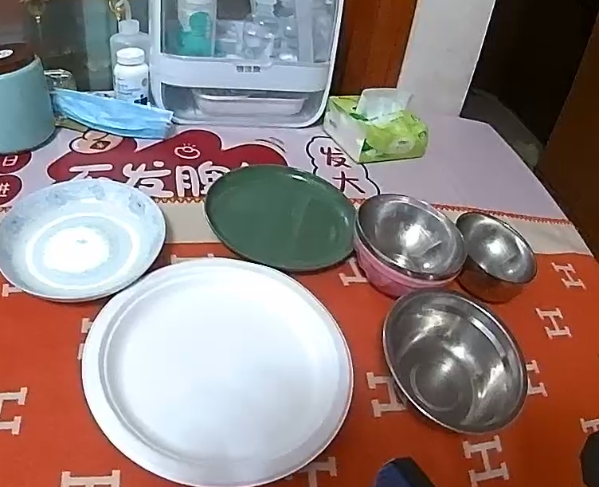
How far away from the viewer does point (67, 97) sit?
Options: 615 mm | 912 mm | 1353 mm | 415 mm
Answer:
615 mm
Camera distance of point (531, 239)?
Options: 3015 mm | 670 mm | 1421 mm
Answer:
670 mm
What distance is point (212, 232) from the camera at?
Options: 1035 mm | 531 mm
Answer:
531 mm
What distance is point (153, 202) from the camera at?
Options: 2292 mm | 501 mm | 1072 mm | 234 mm
Answer:
501 mm
Find the depth of point (160, 228).
Options: 239 mm | 168 mm | 339 mm | 481 mm
Answer:
481 mm
How far is point (571, 288) from where the picture was taken?
Options: 616 mm | 1318 mm
Answer:
616 mm
How much distance lies between point (571, 288) and point (107, 429), point to point?
Options: 2283 mm | 612 mm | 1182 mm | 4409 mm
Answer:
612 mm
Estimate, in the real 3D scene, the distance from point (212, 232) to point (160, 228).
Options: 67 mm | 113 mm
Answer:
67 mm
